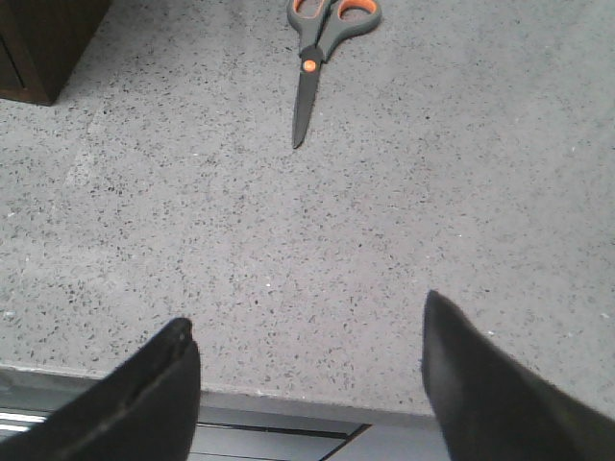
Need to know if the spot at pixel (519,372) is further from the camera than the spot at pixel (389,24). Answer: no
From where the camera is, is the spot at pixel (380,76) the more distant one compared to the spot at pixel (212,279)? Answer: yes
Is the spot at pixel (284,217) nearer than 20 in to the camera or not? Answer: yes
